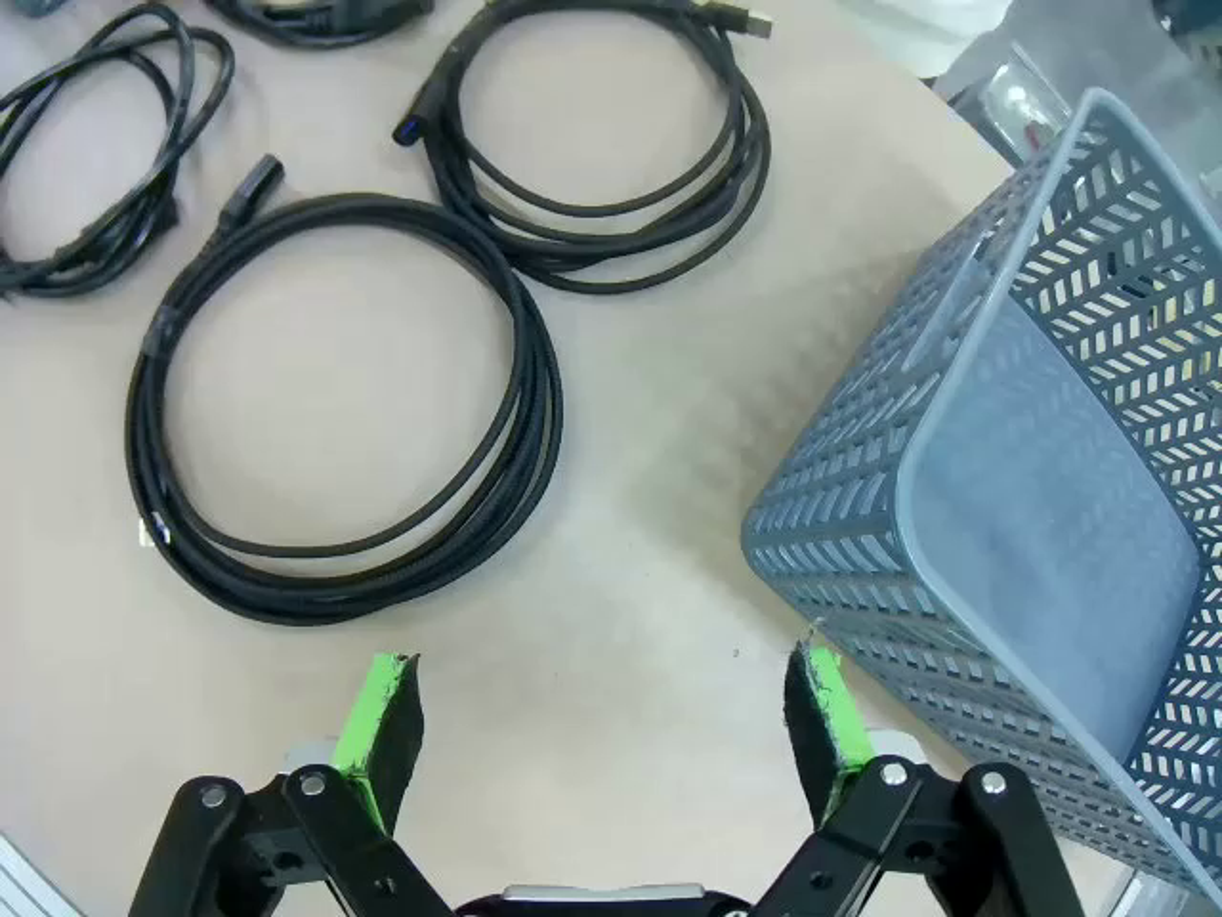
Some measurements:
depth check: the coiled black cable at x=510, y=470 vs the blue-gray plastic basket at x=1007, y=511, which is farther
blue-gray plastic basket
